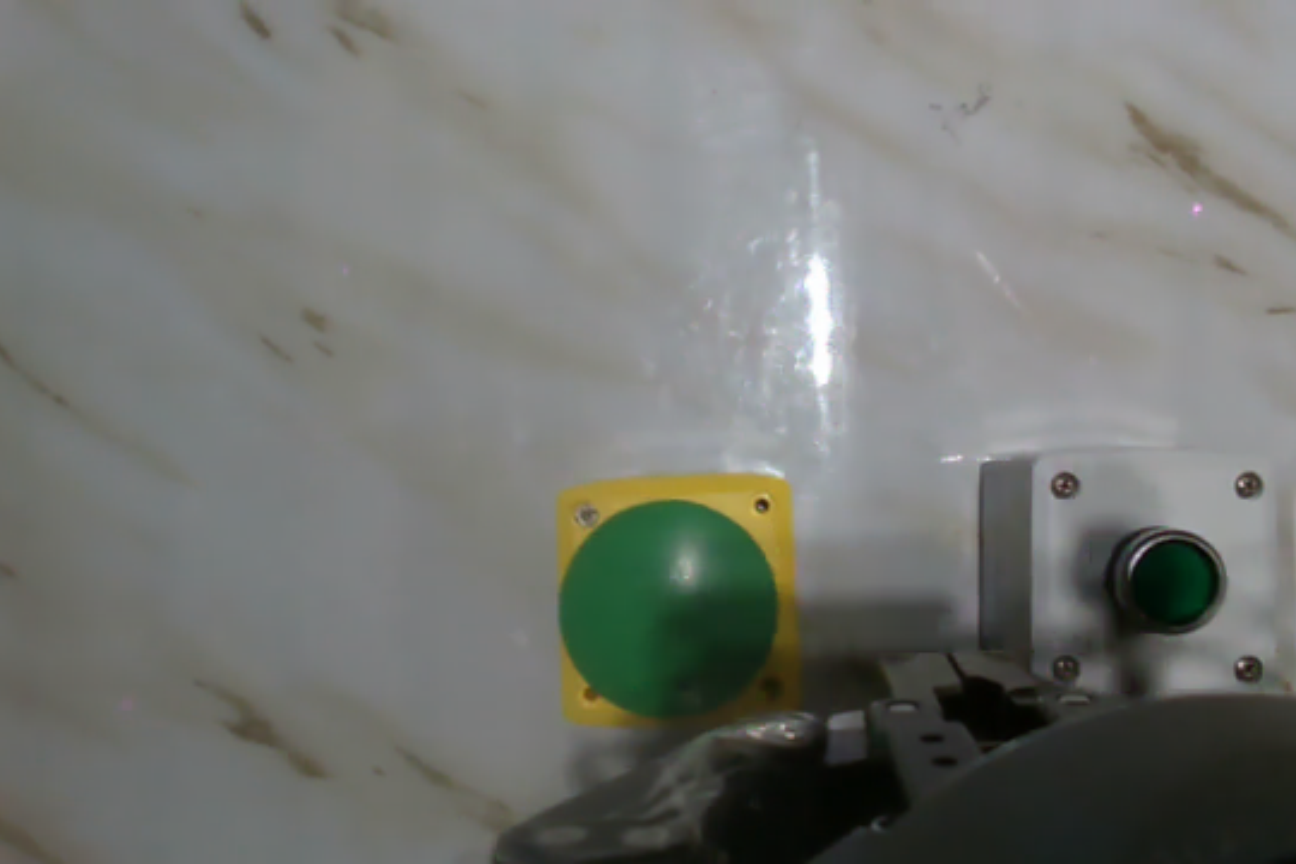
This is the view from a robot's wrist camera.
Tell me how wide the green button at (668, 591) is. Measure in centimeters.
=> 5.9 centimeters
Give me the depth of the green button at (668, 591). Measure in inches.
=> 11.7 inches
